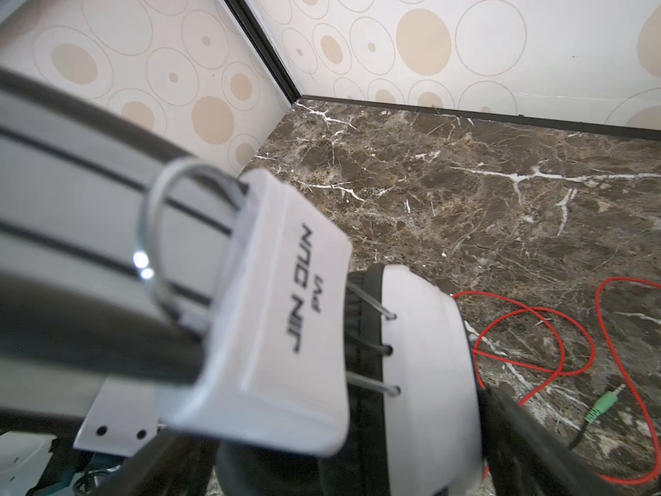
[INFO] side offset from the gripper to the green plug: right 24.4 cm
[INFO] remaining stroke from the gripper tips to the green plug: 10.7 cm
